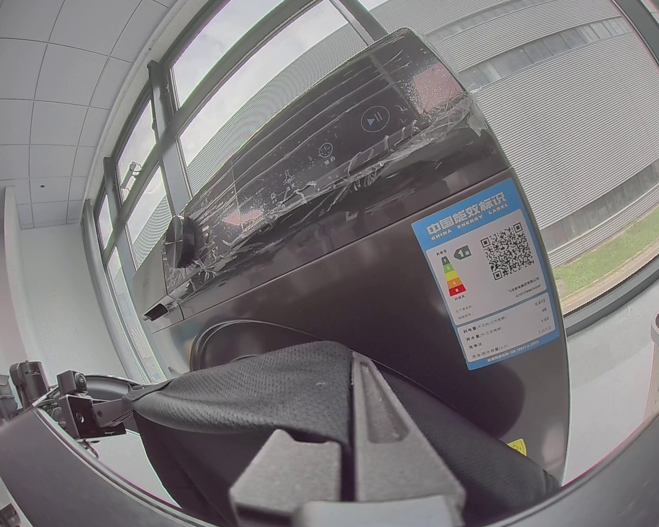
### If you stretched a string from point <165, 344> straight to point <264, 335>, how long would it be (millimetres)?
275 mm

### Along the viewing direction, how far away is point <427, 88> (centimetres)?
9.7 cm

